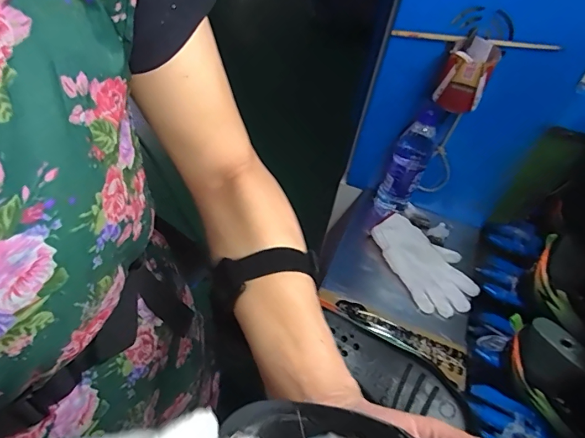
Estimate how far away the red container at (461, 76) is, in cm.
65.5
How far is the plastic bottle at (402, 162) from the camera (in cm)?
79.3
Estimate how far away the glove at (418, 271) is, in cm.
76.1
